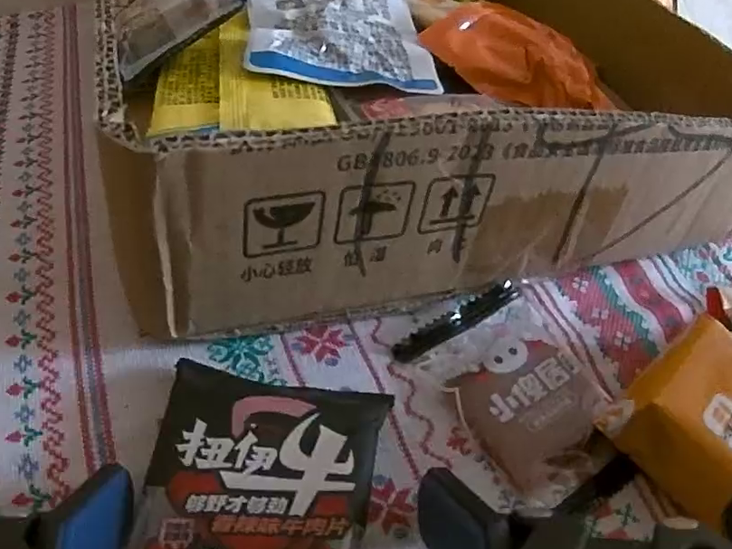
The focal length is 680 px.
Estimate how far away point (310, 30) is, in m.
0.26
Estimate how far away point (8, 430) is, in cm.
17.2
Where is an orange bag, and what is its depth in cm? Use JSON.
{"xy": [505, 52], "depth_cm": 26.6}
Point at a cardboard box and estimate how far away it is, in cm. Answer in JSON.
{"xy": [229, 229], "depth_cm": 16.3}
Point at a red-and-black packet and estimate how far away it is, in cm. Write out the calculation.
Pixel: (259, 478)
Edges: (144, 482), (360, 528)
Span in pixels = √((360 - 144)² + (528 - 482)²) = 221 px
Physical span ≈ 5.0 cm
Distance = focal length × physical span / span in pixels = 680 × 5.0 / 221 = 15.4 cm
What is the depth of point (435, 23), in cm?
26.9
